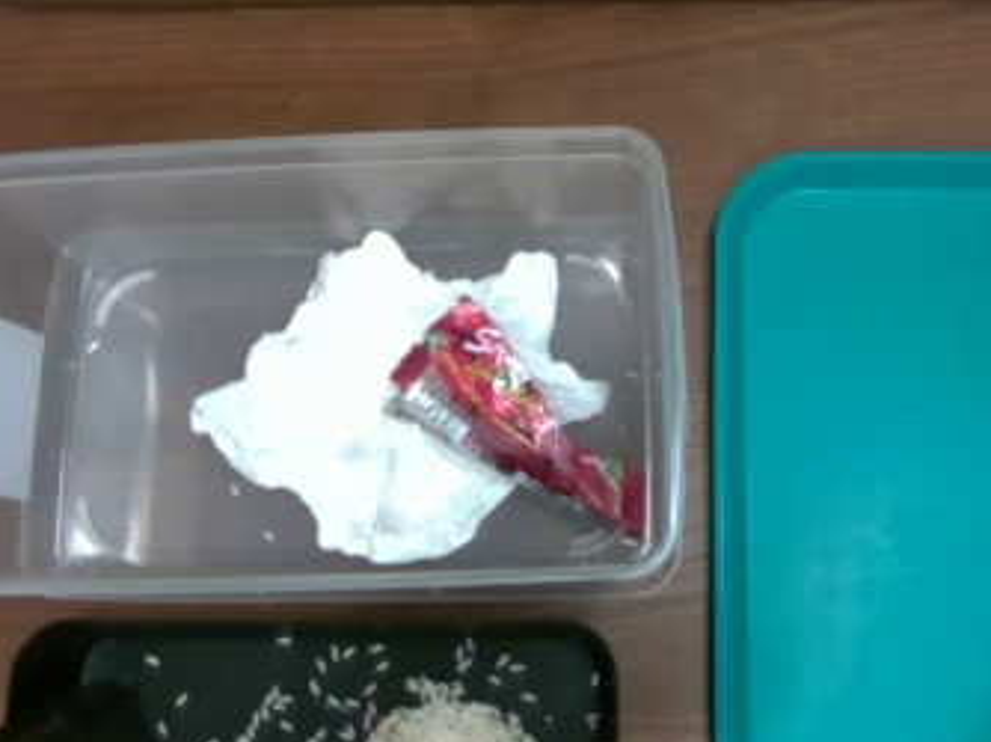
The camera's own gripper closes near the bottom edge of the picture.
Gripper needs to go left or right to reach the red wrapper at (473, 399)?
Easy: left.
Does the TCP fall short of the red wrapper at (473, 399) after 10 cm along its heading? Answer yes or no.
yes
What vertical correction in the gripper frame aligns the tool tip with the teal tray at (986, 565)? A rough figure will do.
The up/down move of the end effector in its own frame that lines it up with the teal tray at (986, 565) is 8 in down.
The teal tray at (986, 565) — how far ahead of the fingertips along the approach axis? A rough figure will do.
Still 12 in.
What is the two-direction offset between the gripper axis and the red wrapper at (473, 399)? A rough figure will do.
It's 3 in to the left and 5 in down in the gripper's frame.
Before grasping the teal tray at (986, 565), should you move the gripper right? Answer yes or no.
yes
